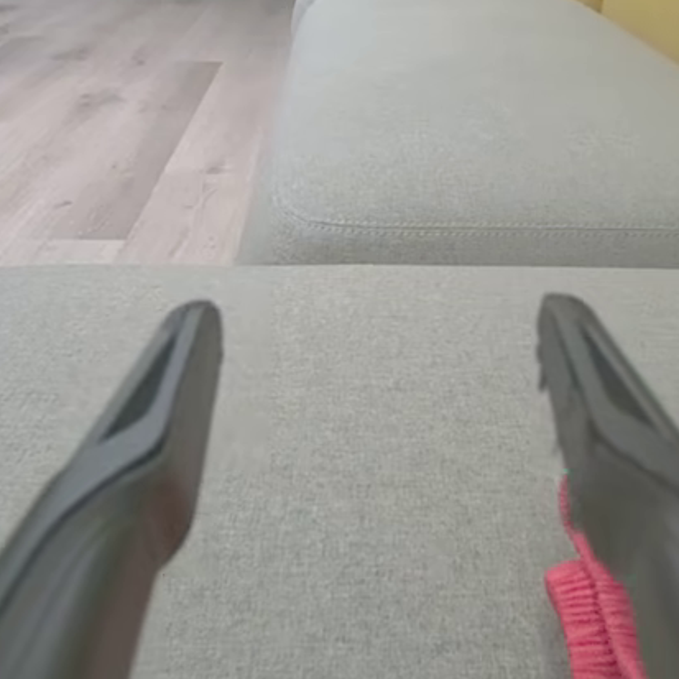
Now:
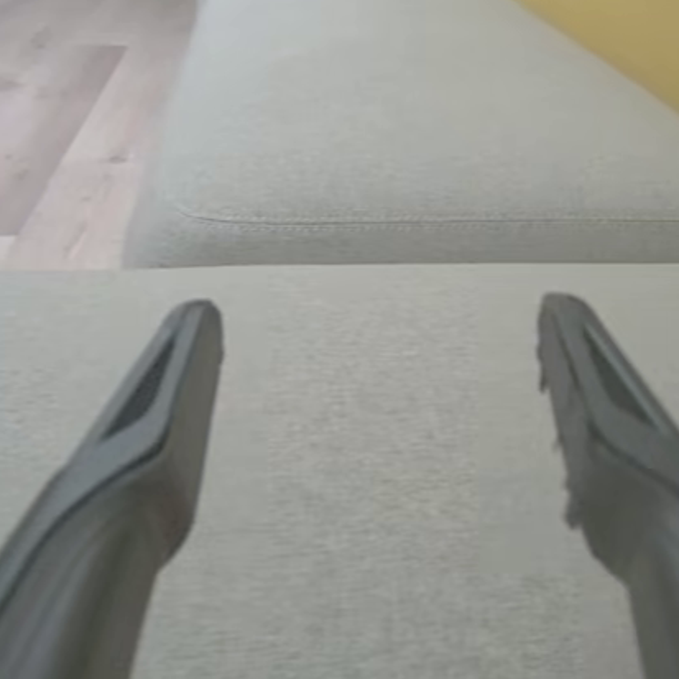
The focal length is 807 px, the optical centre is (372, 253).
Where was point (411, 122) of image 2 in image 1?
[510, 134]
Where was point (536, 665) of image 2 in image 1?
hidden
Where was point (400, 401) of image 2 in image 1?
[517, 384]
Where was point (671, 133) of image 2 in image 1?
out of view
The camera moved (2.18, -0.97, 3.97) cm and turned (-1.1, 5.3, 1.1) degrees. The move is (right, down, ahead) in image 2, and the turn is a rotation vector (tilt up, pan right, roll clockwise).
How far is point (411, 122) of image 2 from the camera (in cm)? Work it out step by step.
Match in image 1: (510, 134)
Lens distortion: small
With the camera's turn undone = (510, 134) rotated by (1.1, -5.3, -1.1) degrees = (432, 118)
Shift in x = 432 - 411 = 21 px
Pixels from centre = 432 - 372 = 60 px
Depth = (focal length * move right - pixels from centre * move ahead) / shift = (807 * 2.18 - 60 * 3.97) / 21 = (1759.26 - 238.2) / 21 = 1521.06 / 21 = 72.4 cm
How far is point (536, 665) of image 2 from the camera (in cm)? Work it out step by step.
Match in image 1: hidden, so can't triangulate
Depth by eye: about 23.1 cm
